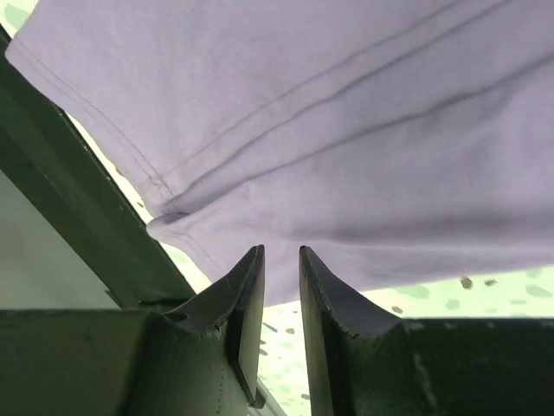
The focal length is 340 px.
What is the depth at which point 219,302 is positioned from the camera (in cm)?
8.5

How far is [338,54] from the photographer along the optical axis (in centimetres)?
14.7

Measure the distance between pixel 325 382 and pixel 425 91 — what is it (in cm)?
13.0

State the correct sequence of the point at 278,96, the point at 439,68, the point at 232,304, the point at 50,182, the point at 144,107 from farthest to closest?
1. the point at 50,182
2. the point at 144,107
3. the point at 278,96
4. the point at 439,68
5. the point at 232,304

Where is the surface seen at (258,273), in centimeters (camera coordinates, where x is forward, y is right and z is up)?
(10.9, -0.8, -1.9)

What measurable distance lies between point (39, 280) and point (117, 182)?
0.275m

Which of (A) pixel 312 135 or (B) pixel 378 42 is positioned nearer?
(B) pixel 378 42

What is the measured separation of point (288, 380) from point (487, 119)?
0.334m

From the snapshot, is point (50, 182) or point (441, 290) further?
point (50, 182)

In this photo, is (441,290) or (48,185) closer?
(441,290)

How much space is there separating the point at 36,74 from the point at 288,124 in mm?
167

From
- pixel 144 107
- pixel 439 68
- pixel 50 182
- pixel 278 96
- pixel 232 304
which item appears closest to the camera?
pixel 232 304

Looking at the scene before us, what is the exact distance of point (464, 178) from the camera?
16.3 cm

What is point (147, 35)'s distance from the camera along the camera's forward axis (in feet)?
0.562

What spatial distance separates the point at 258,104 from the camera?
0.573 feet

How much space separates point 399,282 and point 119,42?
216 mm

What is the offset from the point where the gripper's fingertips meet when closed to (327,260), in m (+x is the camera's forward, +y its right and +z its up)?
(0.080, 0.031, -0.014)

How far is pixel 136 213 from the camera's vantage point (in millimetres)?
271

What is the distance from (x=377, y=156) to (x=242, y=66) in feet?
0.262

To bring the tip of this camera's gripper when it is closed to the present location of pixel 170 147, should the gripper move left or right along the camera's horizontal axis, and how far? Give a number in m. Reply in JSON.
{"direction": "left", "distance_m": 0.070}

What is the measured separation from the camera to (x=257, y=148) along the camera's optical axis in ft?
0.633

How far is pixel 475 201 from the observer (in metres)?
0.168

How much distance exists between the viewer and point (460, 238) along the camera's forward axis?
0.185 metres

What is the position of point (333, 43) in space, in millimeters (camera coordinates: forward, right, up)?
(145, 21, 72)

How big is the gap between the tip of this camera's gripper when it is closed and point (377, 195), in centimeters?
6.9

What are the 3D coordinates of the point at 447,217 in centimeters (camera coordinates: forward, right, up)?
(17.9, 8.7, -0.2)

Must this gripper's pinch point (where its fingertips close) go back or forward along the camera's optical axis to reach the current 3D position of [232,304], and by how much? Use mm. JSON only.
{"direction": "back", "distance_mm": 66}
